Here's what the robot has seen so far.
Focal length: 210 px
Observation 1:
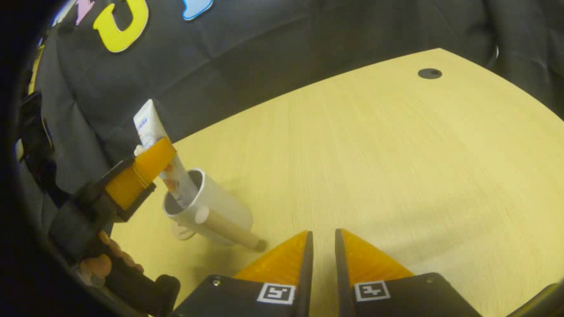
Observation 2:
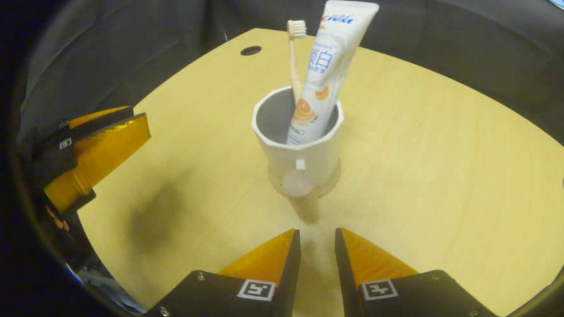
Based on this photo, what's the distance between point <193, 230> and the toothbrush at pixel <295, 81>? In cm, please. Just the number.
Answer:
25.8
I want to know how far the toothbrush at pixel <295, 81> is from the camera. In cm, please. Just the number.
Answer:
17.9
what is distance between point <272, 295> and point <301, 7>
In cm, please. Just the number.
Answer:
69.1
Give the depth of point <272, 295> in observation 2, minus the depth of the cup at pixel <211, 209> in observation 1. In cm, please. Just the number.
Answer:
-13.1
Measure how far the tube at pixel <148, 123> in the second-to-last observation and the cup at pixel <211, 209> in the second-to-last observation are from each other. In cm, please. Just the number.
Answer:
11.7
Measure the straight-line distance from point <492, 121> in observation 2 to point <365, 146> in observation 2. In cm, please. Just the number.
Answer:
29.2
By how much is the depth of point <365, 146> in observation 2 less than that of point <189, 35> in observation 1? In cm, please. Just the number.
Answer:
19.7
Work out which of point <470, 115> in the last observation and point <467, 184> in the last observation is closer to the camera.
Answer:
point <467, 184> in the last observation
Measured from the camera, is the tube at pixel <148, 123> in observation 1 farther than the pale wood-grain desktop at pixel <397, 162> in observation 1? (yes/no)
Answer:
no
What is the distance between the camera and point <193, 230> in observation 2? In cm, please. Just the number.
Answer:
26.1
